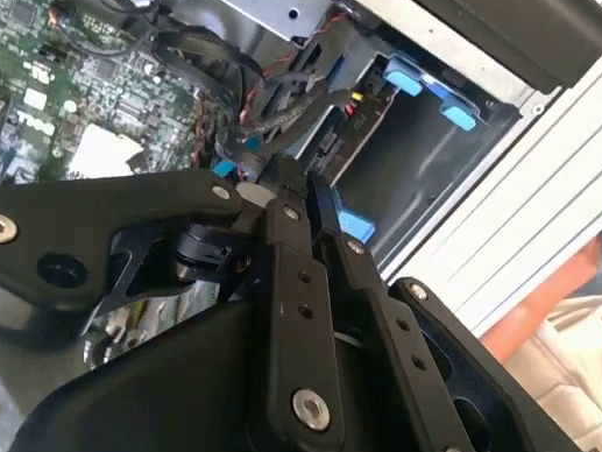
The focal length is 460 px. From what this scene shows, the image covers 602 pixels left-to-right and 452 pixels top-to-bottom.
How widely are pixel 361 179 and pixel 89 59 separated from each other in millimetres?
201

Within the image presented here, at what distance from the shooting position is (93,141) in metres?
0.330

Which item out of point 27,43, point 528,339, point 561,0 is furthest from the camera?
point 528,339

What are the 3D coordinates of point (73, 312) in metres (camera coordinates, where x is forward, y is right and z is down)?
(0.065, -0.033, 0.012)

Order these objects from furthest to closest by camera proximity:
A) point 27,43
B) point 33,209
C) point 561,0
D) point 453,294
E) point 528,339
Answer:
point 528,339
point 453,294
point 27,43
point 561,0
point 33,209

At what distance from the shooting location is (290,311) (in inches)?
3.22

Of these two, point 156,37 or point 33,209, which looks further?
point 156,37

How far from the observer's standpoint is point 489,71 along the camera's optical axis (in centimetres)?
18.4

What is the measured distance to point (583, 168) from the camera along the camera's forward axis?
1.407 ft

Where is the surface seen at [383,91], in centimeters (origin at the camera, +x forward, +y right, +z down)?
(20.3, 3.6, -5.9)

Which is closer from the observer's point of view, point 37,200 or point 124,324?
point 37,200

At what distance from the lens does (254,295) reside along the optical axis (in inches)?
3.72

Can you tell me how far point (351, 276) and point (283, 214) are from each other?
0.025 metres

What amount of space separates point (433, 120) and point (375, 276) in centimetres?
17.2

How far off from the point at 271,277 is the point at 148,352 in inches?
1.10

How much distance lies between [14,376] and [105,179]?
1.66 inches

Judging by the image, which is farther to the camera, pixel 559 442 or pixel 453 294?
pixel 453 294

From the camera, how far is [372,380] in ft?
0.281

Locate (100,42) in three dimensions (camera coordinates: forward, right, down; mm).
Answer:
(296, -134, -123)

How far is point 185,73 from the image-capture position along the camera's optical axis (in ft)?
1.030

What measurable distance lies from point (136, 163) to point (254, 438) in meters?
0.314

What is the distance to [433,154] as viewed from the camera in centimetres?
25.2

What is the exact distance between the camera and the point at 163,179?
10.3 cm
